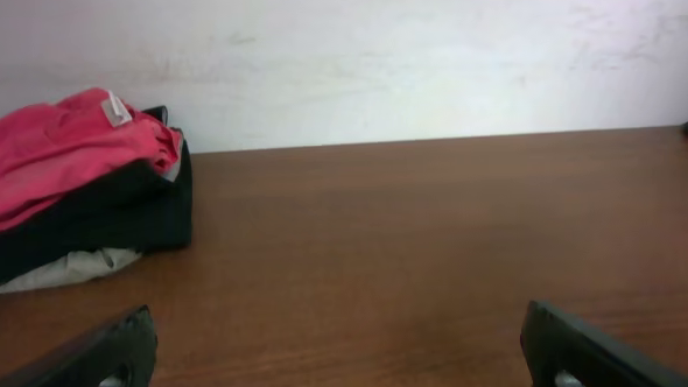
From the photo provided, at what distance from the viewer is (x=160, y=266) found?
1.224 ft

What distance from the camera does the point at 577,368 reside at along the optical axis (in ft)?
0.24

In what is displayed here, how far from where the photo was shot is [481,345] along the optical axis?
0.972 ft

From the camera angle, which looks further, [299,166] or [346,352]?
[299,166]

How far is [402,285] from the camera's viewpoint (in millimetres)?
353

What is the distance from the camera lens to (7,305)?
1.073 feet

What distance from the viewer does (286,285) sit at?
0.35 m

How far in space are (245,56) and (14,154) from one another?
0.30 meters

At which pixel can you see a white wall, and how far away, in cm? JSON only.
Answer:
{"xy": [434, 48], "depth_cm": 57.9}

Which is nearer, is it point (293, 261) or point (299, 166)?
point (293, 261)

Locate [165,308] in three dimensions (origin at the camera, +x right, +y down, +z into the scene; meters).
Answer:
(-0.155, 0.099, 0.325)

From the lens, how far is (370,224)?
0.44m

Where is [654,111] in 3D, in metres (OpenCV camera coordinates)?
(0.578, -0.153, 0.698)

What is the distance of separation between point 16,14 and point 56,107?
0.16 m

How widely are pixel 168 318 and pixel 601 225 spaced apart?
0.47 m

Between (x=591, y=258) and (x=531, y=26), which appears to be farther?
(x=531, y=26)

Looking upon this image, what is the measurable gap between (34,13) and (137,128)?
0.25 m

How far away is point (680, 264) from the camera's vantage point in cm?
37.9
